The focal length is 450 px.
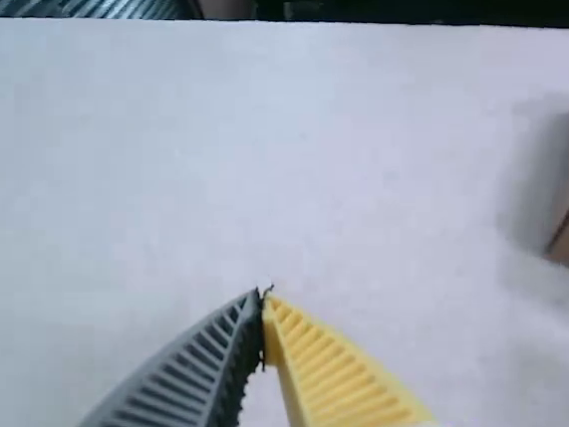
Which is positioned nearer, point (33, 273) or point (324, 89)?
point (33, 273)

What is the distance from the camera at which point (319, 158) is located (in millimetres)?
328

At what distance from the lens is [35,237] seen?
10.74 inches

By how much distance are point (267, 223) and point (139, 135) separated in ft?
0.42

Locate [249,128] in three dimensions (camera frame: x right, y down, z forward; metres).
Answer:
(-0.027, -0.066, 0.349)

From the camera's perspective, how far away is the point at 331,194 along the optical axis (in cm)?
30.3

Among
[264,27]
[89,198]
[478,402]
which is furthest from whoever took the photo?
[264,27]

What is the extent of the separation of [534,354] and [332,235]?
0.12 m

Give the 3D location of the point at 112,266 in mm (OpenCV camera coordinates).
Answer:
(-98, 30, 260)

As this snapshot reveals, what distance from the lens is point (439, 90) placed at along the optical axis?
0.39m

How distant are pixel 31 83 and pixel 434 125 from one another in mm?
331

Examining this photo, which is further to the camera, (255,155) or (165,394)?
(255,155)

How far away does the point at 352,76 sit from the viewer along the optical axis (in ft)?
1.33

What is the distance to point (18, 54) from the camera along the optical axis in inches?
16.10

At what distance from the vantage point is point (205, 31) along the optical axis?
1.478 ft

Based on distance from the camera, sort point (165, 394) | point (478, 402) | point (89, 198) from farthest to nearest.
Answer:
point (89, 198)
point (478, 402)
point (165, 394)

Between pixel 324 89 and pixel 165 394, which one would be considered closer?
pixel 165 394

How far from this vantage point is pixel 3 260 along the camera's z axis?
261 mm

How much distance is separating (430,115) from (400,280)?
0.17 metres

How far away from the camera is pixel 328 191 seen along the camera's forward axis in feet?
1.00

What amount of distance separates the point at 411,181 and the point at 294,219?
0.09m

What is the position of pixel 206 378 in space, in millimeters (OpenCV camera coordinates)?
(-16, 34, 93)

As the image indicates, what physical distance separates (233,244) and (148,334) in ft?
0.23
